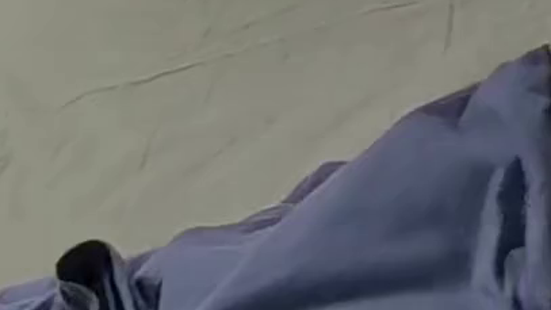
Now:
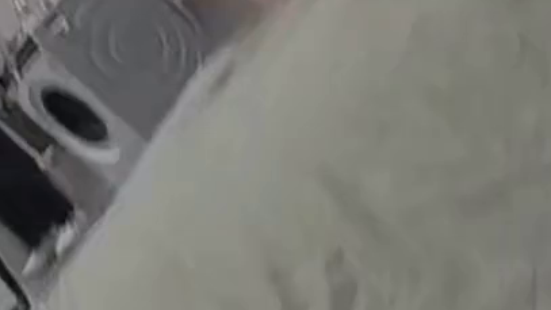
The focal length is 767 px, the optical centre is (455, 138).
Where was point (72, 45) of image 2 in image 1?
out of view
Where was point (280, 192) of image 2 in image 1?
out of view
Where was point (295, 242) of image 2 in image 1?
out of view
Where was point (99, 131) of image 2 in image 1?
out of view
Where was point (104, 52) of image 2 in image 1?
out of view
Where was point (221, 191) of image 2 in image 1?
out of view
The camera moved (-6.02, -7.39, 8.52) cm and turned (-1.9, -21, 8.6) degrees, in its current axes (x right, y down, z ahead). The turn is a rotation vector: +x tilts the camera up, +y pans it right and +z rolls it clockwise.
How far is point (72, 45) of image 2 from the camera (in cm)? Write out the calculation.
In image 1: out of view, so can't triangulate
Depth ≈ 268.8 cm
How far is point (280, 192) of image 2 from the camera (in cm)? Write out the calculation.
In image 1: out of view, so can't triangulate
Depth ≈ 79.0 cm
